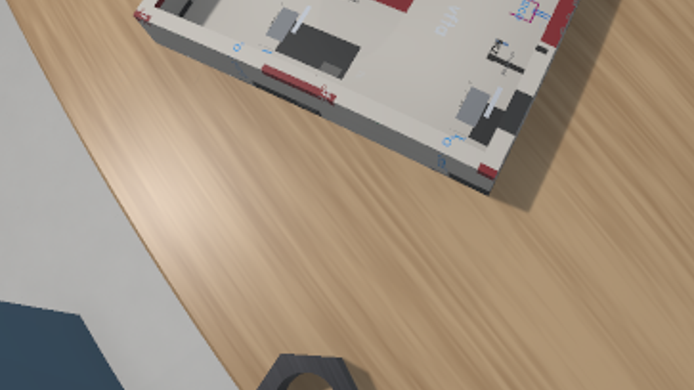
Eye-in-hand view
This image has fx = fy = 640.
Work out how far the tray at (394, 16) is from the camera's viewpoint. Measure in centimeters. Tell me briefly.
=> The depth is 29.8 centimeters.
What distance separates pixel (106, 90) from the camera (centimeters)? Tell me briefly.
=> It's about 31.2 centimeters away.
Give me the range from the camera to pixel (280, 205). Measure in centimeters. Tell me briefly.
=> Maybe 28.4 centimeters.
Report the point-to-point distance between the tray at (394, 16) and pixel (390, 228). Measure in centimeters. Tell me briefly.
=> Roughly 10.3 centimeters.
Pixel (402, 44) — depth (centimeters)? Tell me briefly.
=> Maybe 29.3 centimeters.
Of the two, pixel (507, 295) and pixel (130, 64), which is closest to the camera? Tell me briefly.
=> Looks like pixel (507, 295).
How far off is pixel (390, 228) from whoever took this picture (centimeters)? Tell me briefly.
=> It's about 27.5 centimeters away.
How far does the camera sit from pixel (436, 60) (centimeters)? Tell me briefly.
=> It's roughly 28.9 centimeters from the lens.
